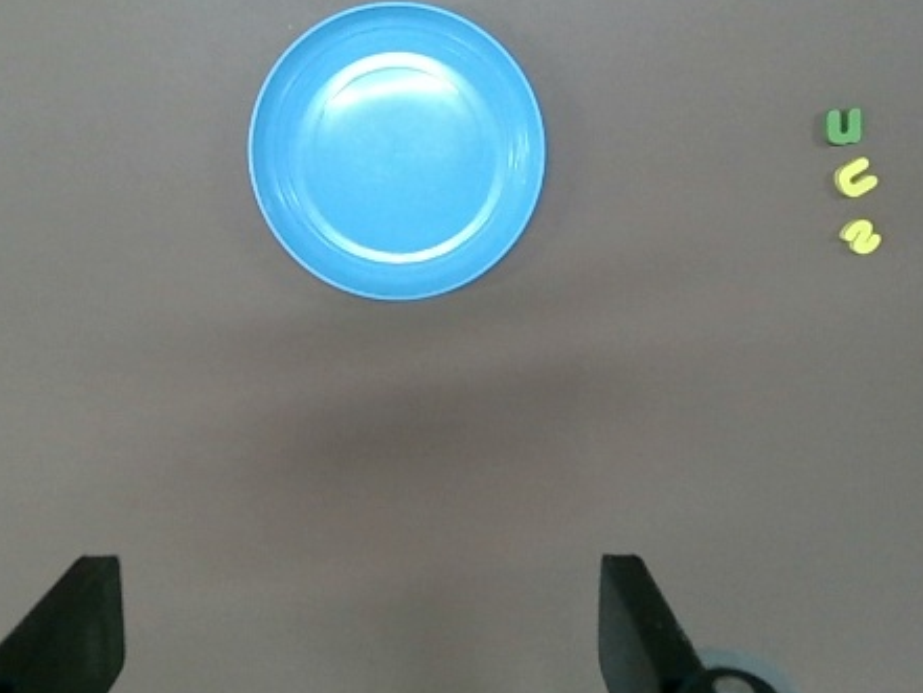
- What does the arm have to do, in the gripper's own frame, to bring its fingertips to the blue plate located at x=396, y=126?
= left by 0.3 cm, then up by 12.3 cm, then forward by 40.2 cm
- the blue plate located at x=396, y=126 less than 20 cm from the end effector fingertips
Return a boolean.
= false
